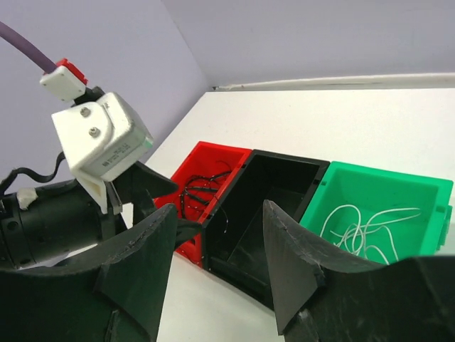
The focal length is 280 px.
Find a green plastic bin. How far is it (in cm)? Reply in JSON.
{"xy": [375, 190], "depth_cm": 31.3}
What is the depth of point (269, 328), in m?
0.318
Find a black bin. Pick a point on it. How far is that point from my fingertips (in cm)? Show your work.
Where the fingertips would meet: pixel (219, 209), depth ≈ 14.9 cm
Black bin: pixel (285, 179), depth ≈ 40.9 cm
Forward = object depth - fingertip depth = 40.9 - 14.9 = 26.0 cm
Right of the fingertips ≈ 8.7 cm
Down from the fingertips ≈ -0.9 cm
Straight-line distance = sqrt(forward^2 + right^2 + down^2) = sqrt(26.0^2 + 8.7^2 + (-0.9)^2) = 27.4 cm
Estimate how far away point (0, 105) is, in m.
0.482
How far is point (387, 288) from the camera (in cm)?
3.7
